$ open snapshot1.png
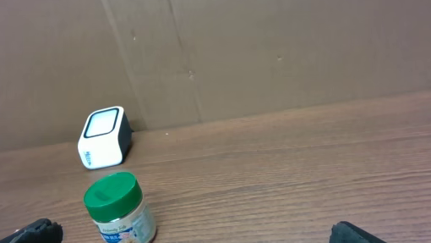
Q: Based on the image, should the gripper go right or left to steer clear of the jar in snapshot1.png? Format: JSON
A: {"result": "right"}
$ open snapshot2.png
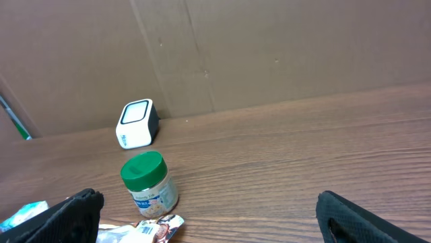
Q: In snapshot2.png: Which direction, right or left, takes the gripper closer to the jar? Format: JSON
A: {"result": "left"}
